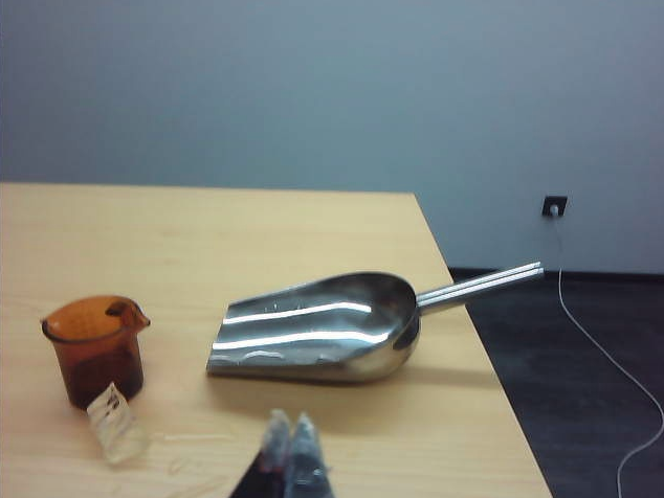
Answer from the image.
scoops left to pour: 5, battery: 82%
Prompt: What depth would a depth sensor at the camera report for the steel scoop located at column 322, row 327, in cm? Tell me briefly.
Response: Maybe 39.3 cm.

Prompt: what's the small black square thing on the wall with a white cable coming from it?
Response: a wall power outlet

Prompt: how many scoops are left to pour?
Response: There are 5 scoops left to pour.

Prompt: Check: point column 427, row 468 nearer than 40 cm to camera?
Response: Yes

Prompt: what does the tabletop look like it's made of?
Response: light wood or wood laminate

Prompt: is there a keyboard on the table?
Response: No, there's no keyboard on the table.

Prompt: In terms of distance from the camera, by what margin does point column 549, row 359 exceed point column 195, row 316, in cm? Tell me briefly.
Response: Around 116.9 cm deeper.

